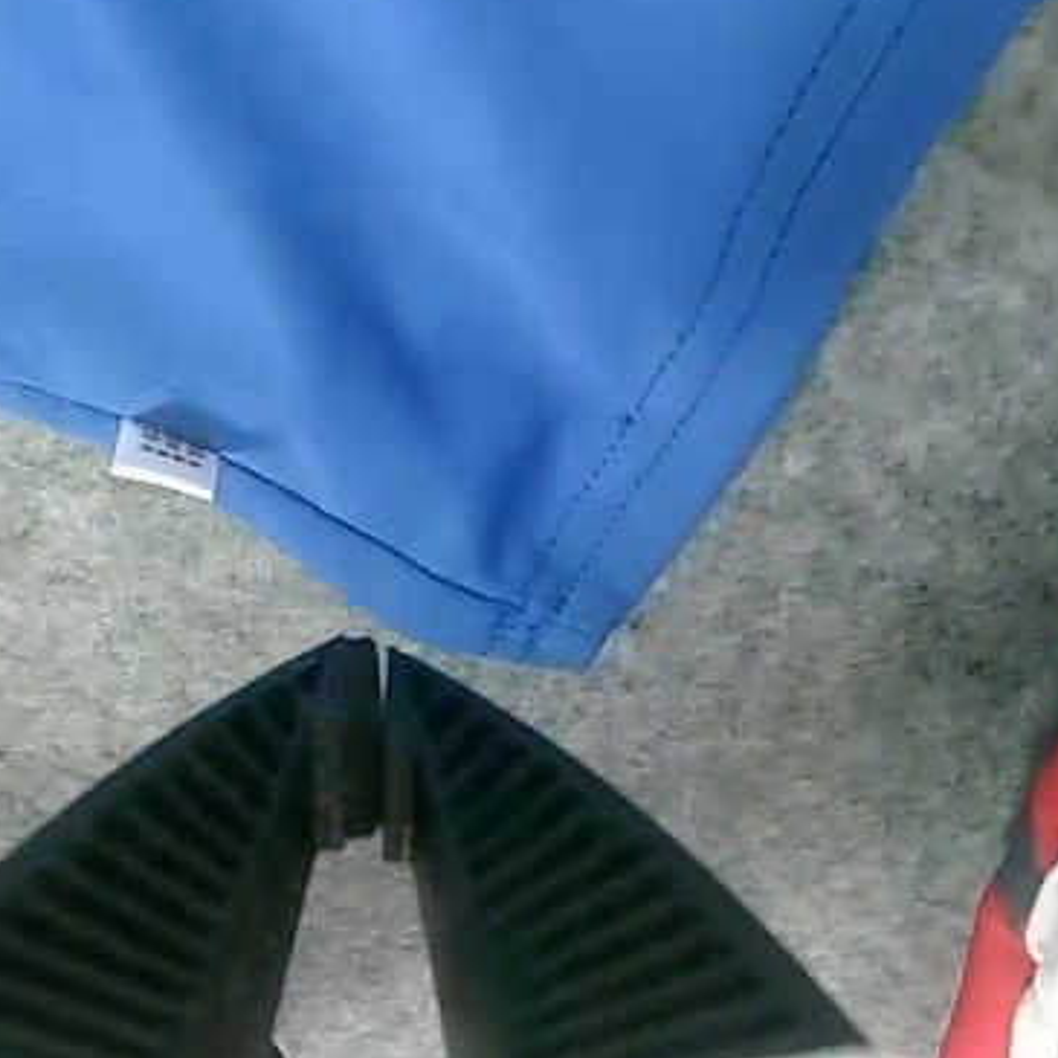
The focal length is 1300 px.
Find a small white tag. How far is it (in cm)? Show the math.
Location: (155, 459)
Endpoints: (117, 447), (218, 474)
Size in pixels = √((218 - 117)² + (474 - 447)²) = 105 px
Physical size ≈ 1.6 cm
Depth = focal length · physical size / size in pixels = 1300 · 1.6 / 105 = 19.8 cm
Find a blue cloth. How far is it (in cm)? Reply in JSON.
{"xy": [444, 155], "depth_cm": 17.8}
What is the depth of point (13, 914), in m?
0.091
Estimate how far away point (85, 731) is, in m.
0.234
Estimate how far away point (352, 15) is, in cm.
17.0
